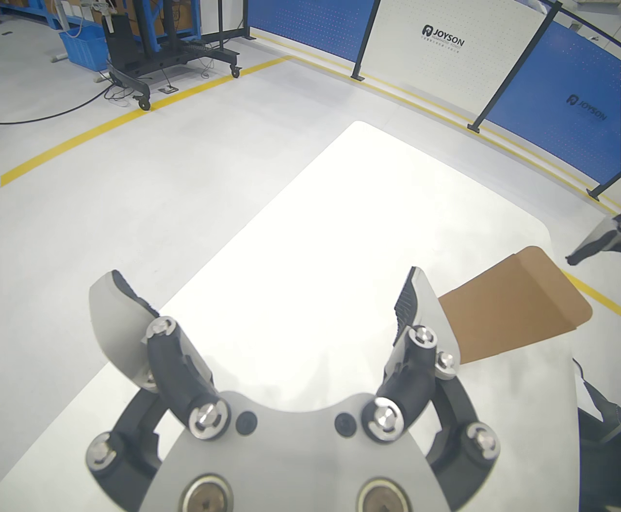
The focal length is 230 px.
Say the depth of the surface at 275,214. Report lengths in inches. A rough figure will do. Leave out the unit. 15
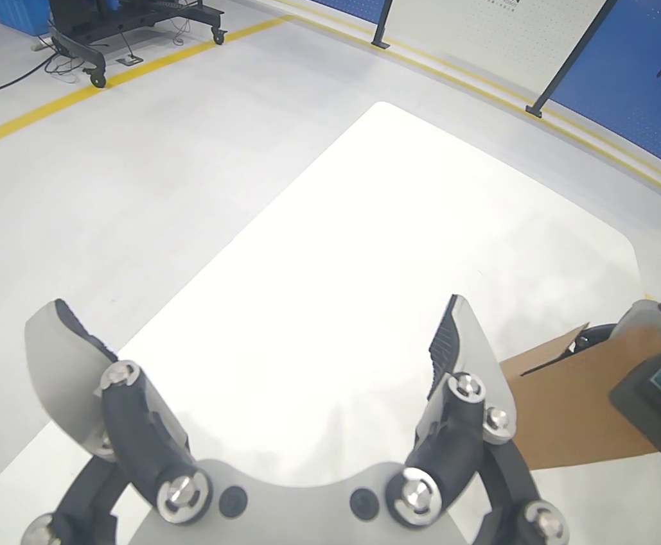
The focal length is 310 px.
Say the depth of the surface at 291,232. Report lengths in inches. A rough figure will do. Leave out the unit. 15
